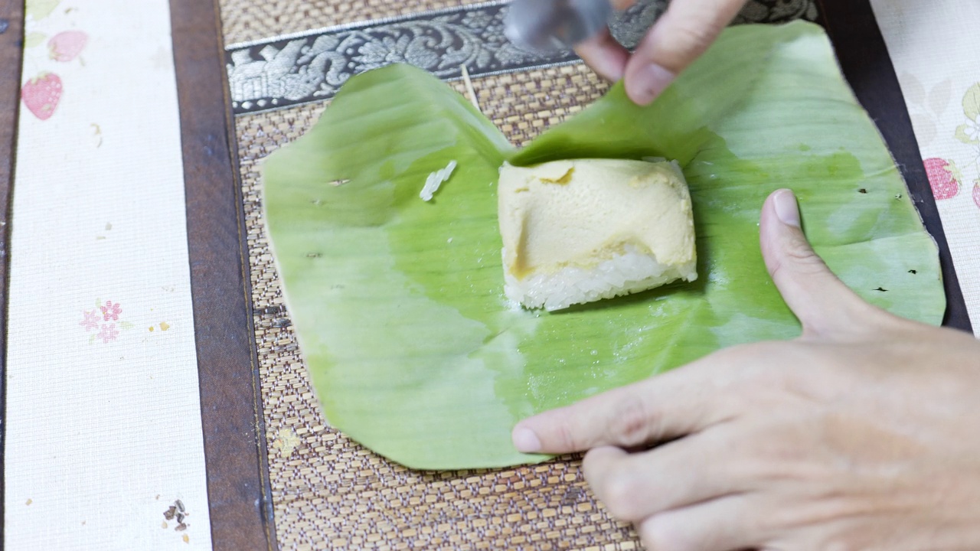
### Find the distance between the point at [895, 224] and the camera. Measure in m. Reply in plain English.
0.307 m or so.

### Out of the point at [78, 73] and the sticky rice block at [594, 229], which one is the farther away? Reply in plain English.
Probably the point at [78, 73].

### How far back from the lens is the green banana leaf at [445, 258] in m? Reply in plain English.
Approximately 0.315 m.

### Find the depth of the point at [394, 114]. Measure in m. Reply in plain English.
0.308 m from the camera.

